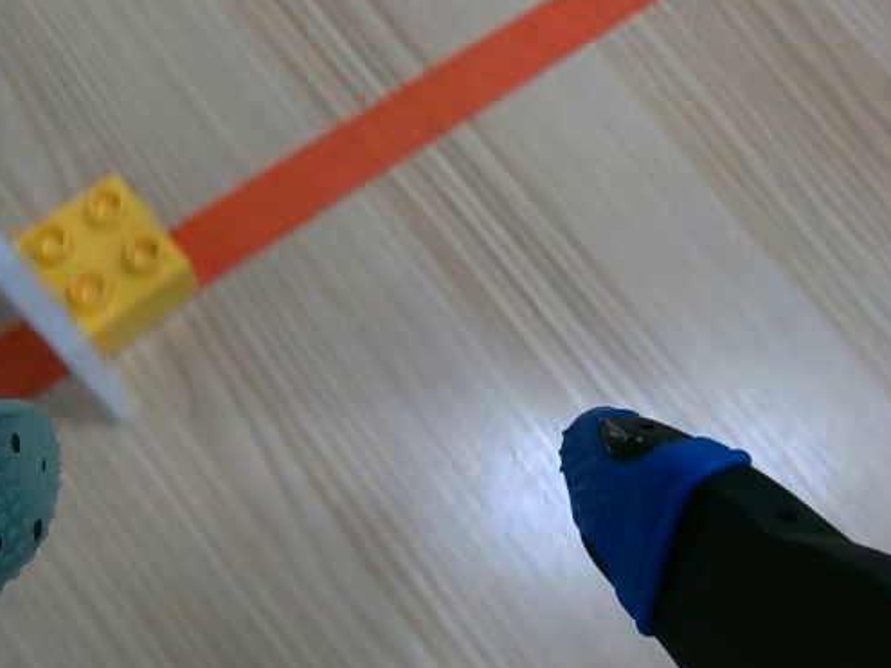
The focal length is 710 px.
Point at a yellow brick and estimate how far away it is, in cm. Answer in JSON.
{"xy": [105, 260], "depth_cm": 17.6}
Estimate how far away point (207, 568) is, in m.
0.184
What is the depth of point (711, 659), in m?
0.088
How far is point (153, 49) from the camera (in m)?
0.210
